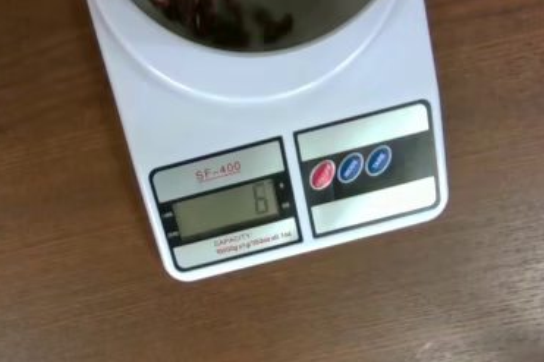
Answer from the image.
1. If I put my fingers on the left side of the display, from the camera's view, are they between the display and the blue button at (381, 156)? Answer in JSON.
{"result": "no"}
2. For the display to have a larger x coordinate than the blue button at (381, 156), which way must the x-axis increase across the image: left or right? Answer in JSON.
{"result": "left"}
